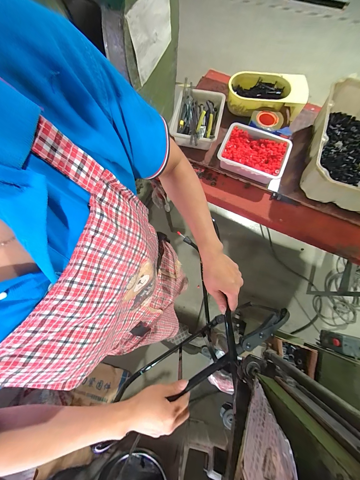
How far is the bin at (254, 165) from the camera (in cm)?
69.1
